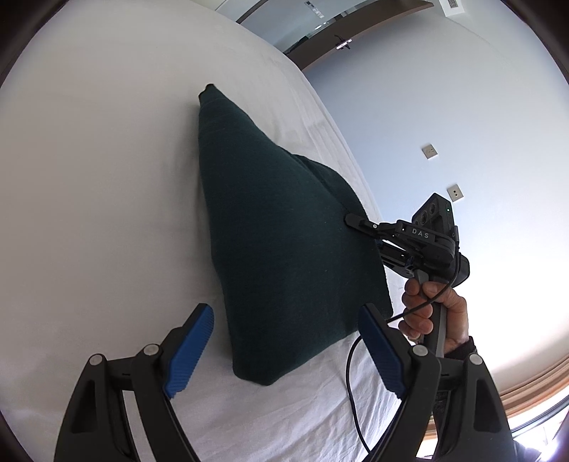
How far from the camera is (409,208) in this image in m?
1.240

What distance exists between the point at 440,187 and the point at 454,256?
125.5 centimetres

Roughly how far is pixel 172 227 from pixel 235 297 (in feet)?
0.243

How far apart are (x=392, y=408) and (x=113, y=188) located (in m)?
0.526

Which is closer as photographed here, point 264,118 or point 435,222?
point 435,222

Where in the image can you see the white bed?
(89,178)

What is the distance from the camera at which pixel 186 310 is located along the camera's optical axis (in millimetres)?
139

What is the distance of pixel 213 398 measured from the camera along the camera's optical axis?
0.399 feet

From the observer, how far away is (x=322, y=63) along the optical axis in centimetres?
159.0

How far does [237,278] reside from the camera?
0.148 meters

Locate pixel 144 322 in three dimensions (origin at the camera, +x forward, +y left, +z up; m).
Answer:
(0.113, 0.089, -0.049)

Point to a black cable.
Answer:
(347,376)

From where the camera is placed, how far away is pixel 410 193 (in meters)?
1.225

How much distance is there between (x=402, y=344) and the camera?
7.4 centimetres

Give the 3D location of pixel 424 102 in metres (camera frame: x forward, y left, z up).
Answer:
(1.078, -0.985, 1.014)

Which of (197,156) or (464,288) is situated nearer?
(197,156)

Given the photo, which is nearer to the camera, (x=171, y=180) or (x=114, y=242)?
(x=114, y=242)

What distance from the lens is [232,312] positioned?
0.147 meters

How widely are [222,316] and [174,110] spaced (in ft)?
0.749
